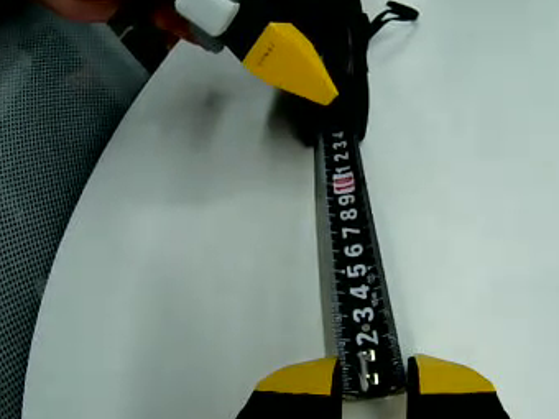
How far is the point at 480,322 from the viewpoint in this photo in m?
0.12

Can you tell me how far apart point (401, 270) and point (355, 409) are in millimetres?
66

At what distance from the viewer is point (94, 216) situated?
0.22m

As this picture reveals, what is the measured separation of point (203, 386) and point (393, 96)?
0.684ft

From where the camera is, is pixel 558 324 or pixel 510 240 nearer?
pixel 558 324

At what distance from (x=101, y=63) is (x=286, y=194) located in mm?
270

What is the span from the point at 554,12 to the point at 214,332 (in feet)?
1.51

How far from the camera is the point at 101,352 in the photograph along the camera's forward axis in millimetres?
158

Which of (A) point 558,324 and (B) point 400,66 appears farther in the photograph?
(B) point 400,66

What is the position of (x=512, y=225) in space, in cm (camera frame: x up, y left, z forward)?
(-1.0, -11.3, 14.4)

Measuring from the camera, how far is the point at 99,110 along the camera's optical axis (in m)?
0.31

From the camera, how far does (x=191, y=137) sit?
0.25 m

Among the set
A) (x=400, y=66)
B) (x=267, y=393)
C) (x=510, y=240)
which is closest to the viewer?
(x=267, y=393)

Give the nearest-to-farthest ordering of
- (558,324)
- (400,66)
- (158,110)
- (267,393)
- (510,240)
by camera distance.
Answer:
(267,393) < (558,324) < (510,240) < (400,66) < (158,110)

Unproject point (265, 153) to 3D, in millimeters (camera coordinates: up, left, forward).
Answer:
(35, 9, 218)

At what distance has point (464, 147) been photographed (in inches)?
7.07

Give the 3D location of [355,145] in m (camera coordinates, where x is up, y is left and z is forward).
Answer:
(0.034, -0.040, 0.181)

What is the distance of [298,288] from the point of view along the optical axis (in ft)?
0.51

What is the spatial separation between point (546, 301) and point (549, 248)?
29 mm

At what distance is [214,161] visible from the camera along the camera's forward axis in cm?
22.4

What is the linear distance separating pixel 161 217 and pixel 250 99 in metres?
0.12

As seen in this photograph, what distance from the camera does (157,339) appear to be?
15.7 cm

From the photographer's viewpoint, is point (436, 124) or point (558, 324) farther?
point (436, 124)
